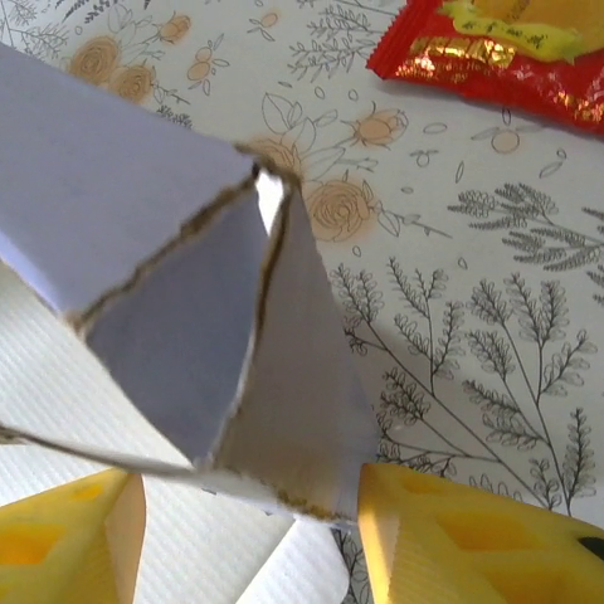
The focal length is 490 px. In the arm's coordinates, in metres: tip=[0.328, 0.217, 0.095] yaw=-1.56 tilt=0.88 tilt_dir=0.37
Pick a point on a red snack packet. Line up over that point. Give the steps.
Red snack packet: at (559, 59)
Spot straight below the gripper: (345, 487)
Offset right in the image ≈ 0.087 m
Offset up in the image ≈ 0.130 m
Image right, in the arm's axes = (cos(yaw), sin(yaw)) = (cos(-1.56), sin(-1.56)) = (0.011, -1.000)
Image up, in the arm's axes = (-sin(yaw), cos(yaw)) = (1.000, 0.011)
Move = offset right × image right + offset up × image up = 0.087 × (0.011, -1.000) + 0.130 × (1.000, 0.011) = (0.131, -0.086) m
New position = tip + move = (0.328, 0.217) + (0.131, -0.086) = (0.459, 0.131) m
Length of the move = √(0.131² + (-0.086)²) = 0.157 m
Lined up to begin with (within 0.02 m)? 0.157 ≥ 0.02, so no
